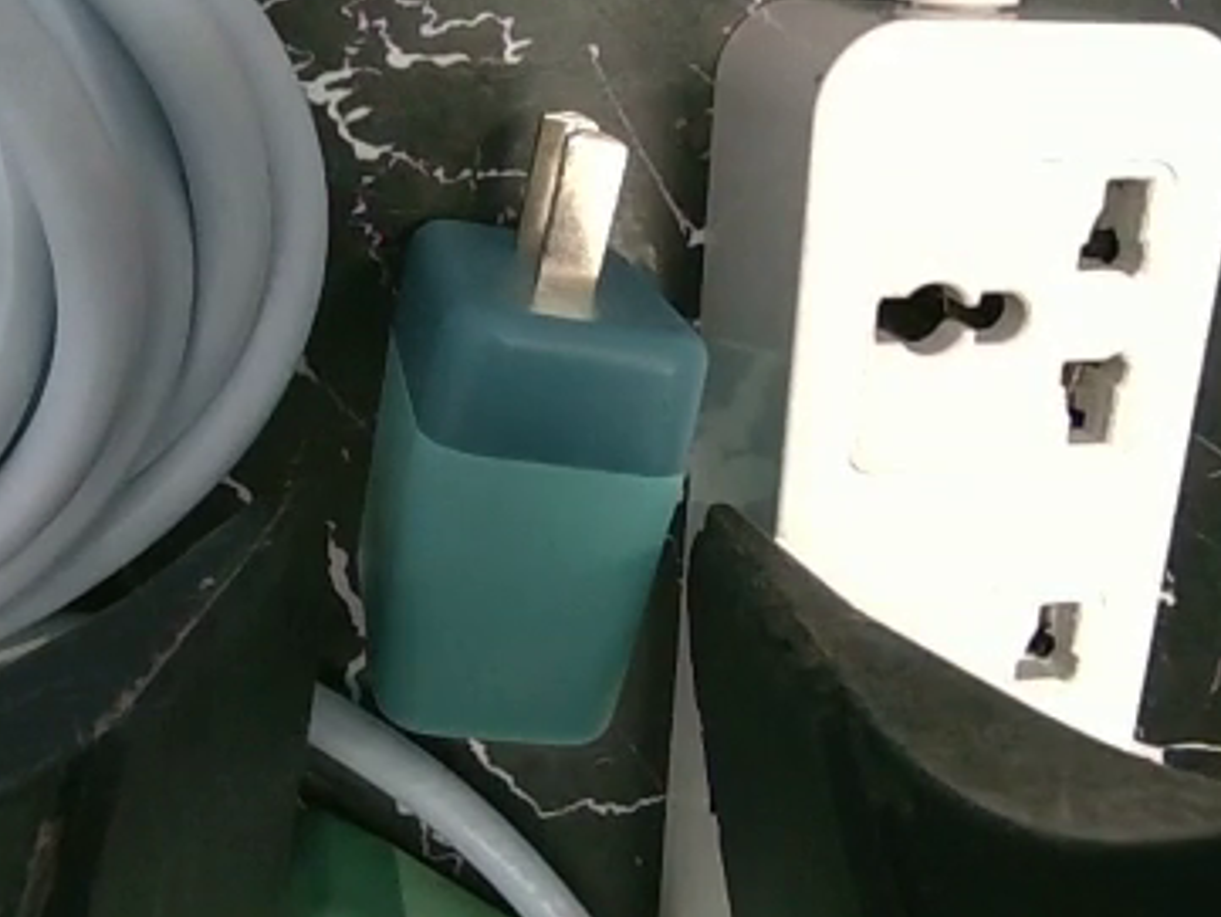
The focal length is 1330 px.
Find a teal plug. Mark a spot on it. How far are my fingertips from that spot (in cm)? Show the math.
Where the fingertips would meet: at (500, 516), depth: about 14.9 cm
Teal plug: at (525, 492), depth: about 12.5 cm
Forward = object depth - fingertip depth = 12.5 - 14.9 = -2.4 cm
Right of the fingertips: about 0.3 cm
Down from the fingertips: about -0.5 cm
Total distance = sqrt(forward^2 + right^2 + down^2) = sqrt((-2.4)^2 + 0.3^2 + (-0.5)^2) = 2.5 cm
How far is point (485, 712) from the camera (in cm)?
13.3
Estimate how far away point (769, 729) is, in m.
0.10
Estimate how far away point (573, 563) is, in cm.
12.8
